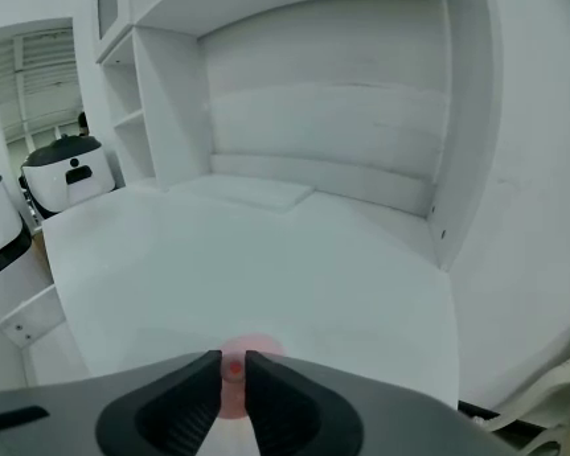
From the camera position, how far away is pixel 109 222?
0.354 metres

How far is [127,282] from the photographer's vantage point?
20.0 cm

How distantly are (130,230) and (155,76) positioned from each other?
46.1cm

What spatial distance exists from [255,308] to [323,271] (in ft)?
0.346

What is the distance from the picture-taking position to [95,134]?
3.635 ft

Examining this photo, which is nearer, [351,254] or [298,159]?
[351,254]

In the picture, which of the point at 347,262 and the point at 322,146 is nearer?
the point at 347,262

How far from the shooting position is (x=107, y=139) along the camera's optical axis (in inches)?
40.29

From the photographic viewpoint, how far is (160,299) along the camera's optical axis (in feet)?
0.611

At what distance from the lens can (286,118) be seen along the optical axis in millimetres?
537

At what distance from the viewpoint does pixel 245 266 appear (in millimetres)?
255

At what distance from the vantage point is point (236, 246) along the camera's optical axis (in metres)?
0.296

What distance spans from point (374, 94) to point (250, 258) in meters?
0.460

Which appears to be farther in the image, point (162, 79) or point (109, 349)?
point (162, 79)

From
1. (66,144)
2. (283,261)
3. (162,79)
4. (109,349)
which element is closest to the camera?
(109,349)

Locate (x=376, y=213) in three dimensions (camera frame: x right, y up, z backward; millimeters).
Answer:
(205, 34, -454)

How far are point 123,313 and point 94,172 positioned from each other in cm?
127.1

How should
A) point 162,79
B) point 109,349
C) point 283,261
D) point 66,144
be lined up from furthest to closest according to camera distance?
point 66,144
point 162,79
point 283,261
point 109,349

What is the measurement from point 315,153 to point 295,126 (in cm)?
9.3

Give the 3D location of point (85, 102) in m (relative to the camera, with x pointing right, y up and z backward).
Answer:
(-1.572, 1.162, -1.031)

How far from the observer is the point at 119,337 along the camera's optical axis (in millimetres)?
133

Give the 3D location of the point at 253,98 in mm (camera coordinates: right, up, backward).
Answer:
(-77, 388, -551)

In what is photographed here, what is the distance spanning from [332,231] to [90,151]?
138.7 cm
